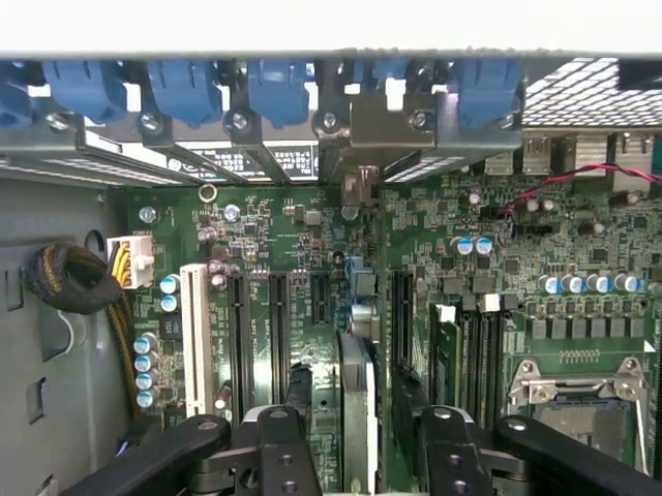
<question>Distance of the CPU socket at (579, 402) relative to the green motherboard at (310, 248)? No need to be exact.</question>
<answer>approx 0.16 m</answer>
<question>At what distance from the camera does the green motherboard at (310, 248) appear? No need to be exact.</question>
<answer>That's 0.20 m.</answer>
<question>Depth reading at the gpu at (357, 412)? No need to be exact.</question>
<answer>Depth: 0.14 m.</answer>
<question>How long would a straight line from the gpu at (357, 412) to point (622, 422) be? No need to be exact.</question>
<answer>Somewhere around 0.17 m.</answer>
<question>Please give distance of point (440, 94) from point (296, 438). No need to be exact.</question>
<answer>Somewhere around 0.08 m.</answer>
<question>Point (271, 243) is how far from the camera? No need to be exact.</question>
<answer>The camera is 0.20 m from point (271, 243).</answer>
<question>Work out how far the CPU socket at (579, 402) is from the camera's viewpoint. No need to be exact.</question>
<answer>Maybe 0.21 m.</answer>
